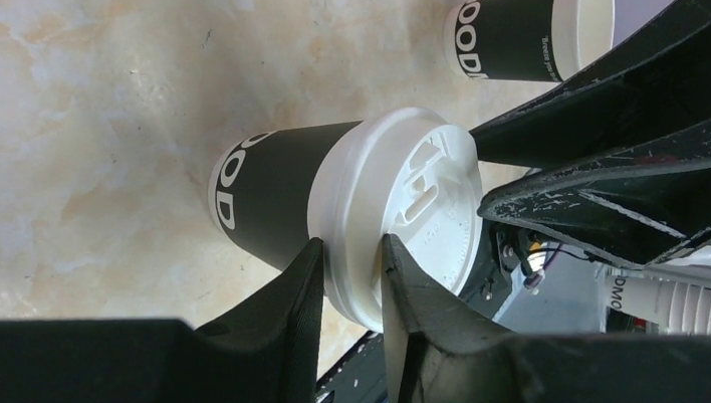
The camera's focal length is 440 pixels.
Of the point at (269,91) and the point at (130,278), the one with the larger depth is the point at (269,91).
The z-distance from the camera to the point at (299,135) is 19.6 cm.
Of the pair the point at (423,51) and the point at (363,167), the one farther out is the point at (423,51).
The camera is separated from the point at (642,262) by 18.0 cm.
